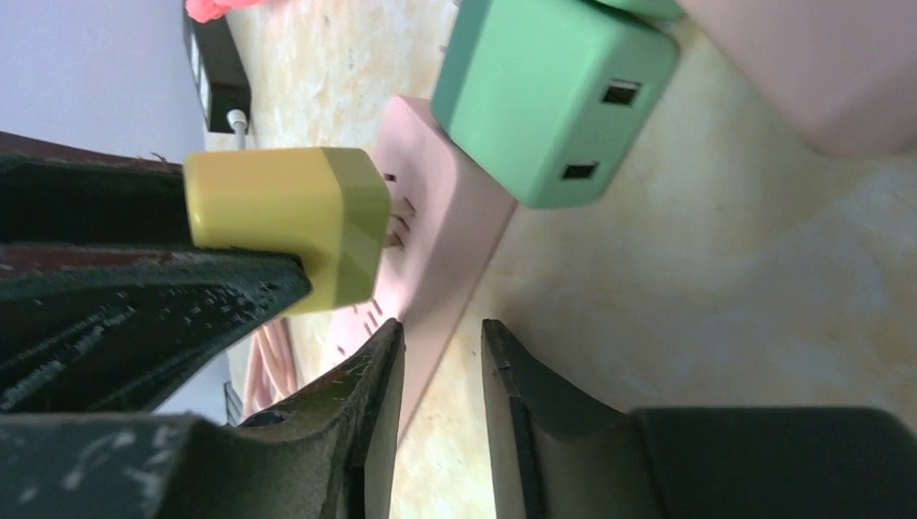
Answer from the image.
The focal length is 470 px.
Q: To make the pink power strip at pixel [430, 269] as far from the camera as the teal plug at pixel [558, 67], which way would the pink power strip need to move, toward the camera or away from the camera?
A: toward the camera
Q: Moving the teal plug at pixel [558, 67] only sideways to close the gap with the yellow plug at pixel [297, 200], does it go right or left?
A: left
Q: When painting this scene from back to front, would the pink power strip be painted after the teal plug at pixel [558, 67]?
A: no
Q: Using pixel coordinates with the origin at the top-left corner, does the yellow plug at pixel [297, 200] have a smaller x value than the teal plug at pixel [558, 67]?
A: yes
